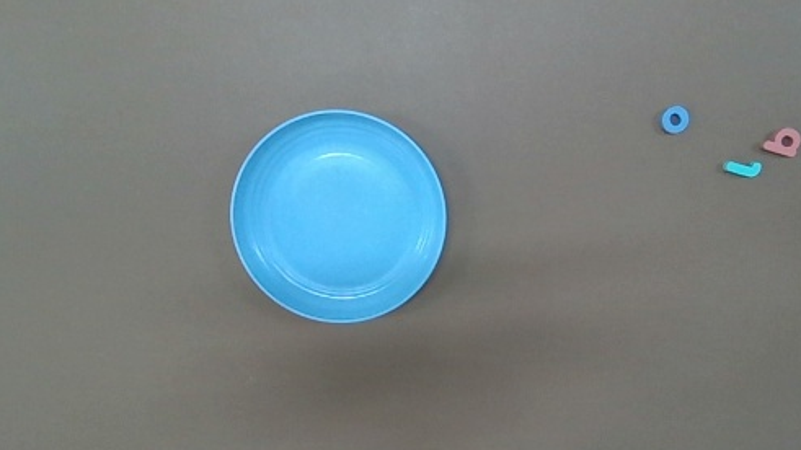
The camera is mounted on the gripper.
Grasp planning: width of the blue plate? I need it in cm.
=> roughly 19.8 cm
